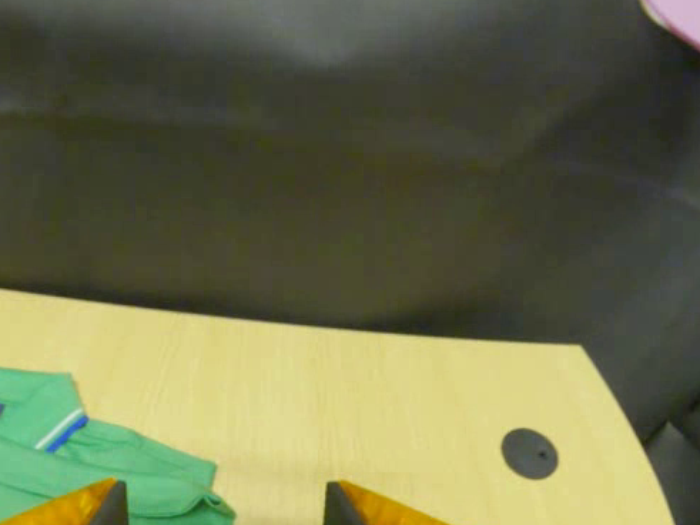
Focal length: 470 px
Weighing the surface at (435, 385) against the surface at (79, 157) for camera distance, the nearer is the surface at (79, 157).
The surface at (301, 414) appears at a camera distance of 31.0 cm.
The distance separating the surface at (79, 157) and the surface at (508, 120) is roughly 33.1 cm.
